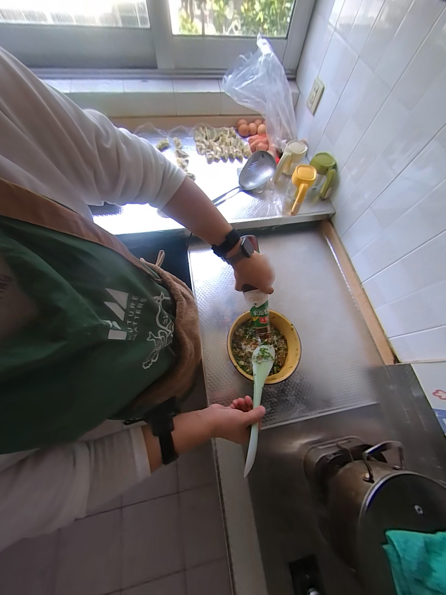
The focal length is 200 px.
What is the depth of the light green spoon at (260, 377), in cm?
45.1
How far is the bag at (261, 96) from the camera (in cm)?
75.4
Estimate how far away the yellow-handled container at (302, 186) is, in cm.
74.3
